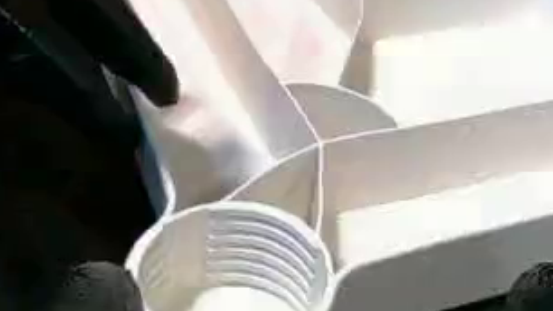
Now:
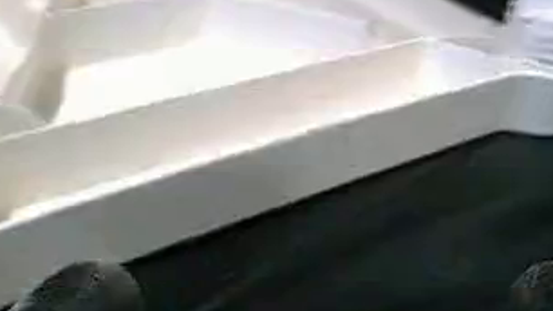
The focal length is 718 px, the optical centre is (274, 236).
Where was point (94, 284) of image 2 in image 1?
on the gripper
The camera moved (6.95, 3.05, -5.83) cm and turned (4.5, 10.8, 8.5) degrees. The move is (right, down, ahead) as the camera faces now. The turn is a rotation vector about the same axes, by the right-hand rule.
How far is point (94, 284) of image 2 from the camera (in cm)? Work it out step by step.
In image 1: it moves with the camera, so can't triangulate
Depth ~ 8.6 cm
